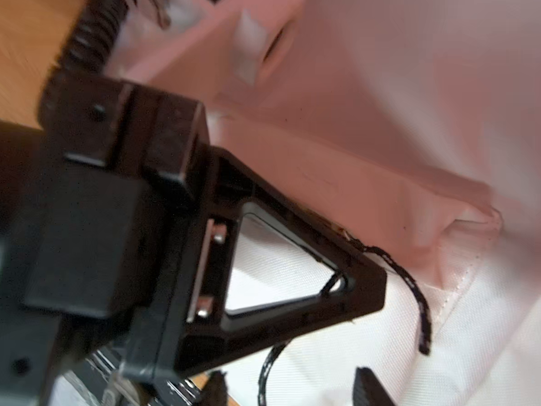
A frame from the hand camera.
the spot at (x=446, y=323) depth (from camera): 14.3 centimeters
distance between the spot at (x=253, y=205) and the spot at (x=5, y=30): 44.2 centimeters
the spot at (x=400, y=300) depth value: 13.9 centimeters
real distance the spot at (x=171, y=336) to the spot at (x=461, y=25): 17.8 centimeters
